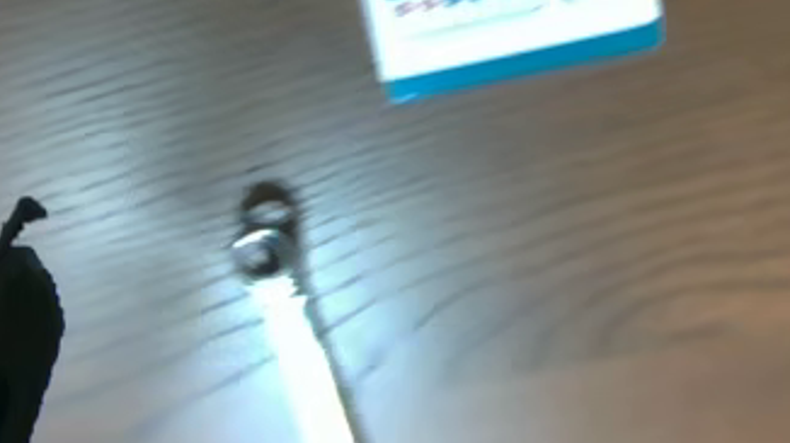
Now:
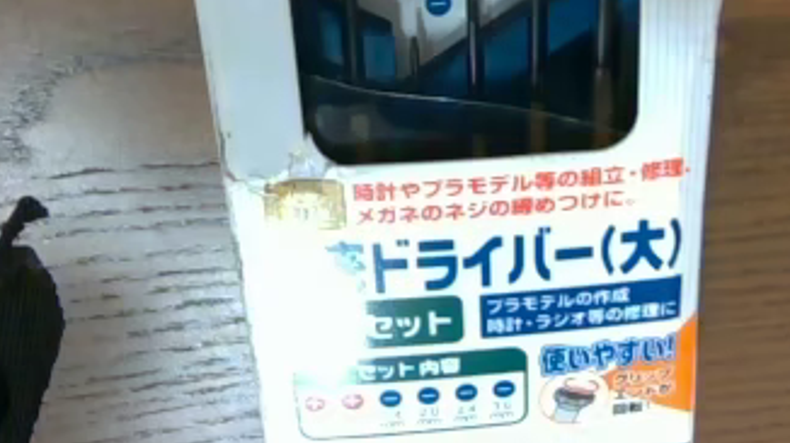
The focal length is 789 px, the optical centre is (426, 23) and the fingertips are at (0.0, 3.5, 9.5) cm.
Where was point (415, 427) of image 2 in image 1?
[471, 19]
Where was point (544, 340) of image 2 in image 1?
out of view
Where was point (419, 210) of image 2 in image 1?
out of view
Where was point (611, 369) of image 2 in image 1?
out of view
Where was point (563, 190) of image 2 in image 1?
out of view
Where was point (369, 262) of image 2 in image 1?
out of view
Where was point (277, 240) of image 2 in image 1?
out of view
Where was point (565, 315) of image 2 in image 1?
out of view
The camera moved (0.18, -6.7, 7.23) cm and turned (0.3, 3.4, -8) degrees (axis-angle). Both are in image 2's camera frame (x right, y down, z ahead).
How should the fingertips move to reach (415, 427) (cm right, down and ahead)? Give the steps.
In image 1: (471, 19)
Lens distortion: small
Without the rotation = (471, 19) rotated by (-0.3, -3.4, 8) degrees = (424, 26)
Parallax in y = 26 − 427 = -401 px
Pixels from centre = 26 − 23 = 3 px
Depth = (focal length × move down − pixels from centre × move ahead) ÷ parallax = (789 × (-6.7) − 3 × 7.23) ÷ (-401) = (-5286.3 − 21.69) ÷ (-401) = -5307.99 ÷ (-401) = 13.2 cm
Right of the camera = (x − centre x) × depth ÷ focal length = (415 − 426) × 13.2 ÷ 789 = -0.2 cm
Down from the camera = (y − centre y) × depth ÷ focal length = (427 − 23) × 13.2 ÷ 789 = 6.8 cm
Offset = (right, down, depth) − fingertips = (-0.2, 6.8, 13.2) − (0.0, 3.5, 9.5) = (-0.2, 3.3, 3.7) cm
Would closing now pinch that exact spot? no
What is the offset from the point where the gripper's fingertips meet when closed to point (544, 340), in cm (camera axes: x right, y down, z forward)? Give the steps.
In image 1: out of view, so can't triangulate
Depth by eye ≈ 12.7 cm
Right of the camera = (x − centre x) × depth ÷ focal length = (544 − 426) × 12.7 ÷ 789 = 1.9 cm
Down from the camera = (y − centre y) × depth ÷ focal length = (340 − 23) × 12.7 ÷ 789 = 5.1 cm
Offset = (right, down, depth) − fingertips = (1.9, 5.1, 12.7) − (0.0, 3.5, 9.5) = (1.9, 1.6, 3.2) cm
Would closing now pinch that exact spot? no
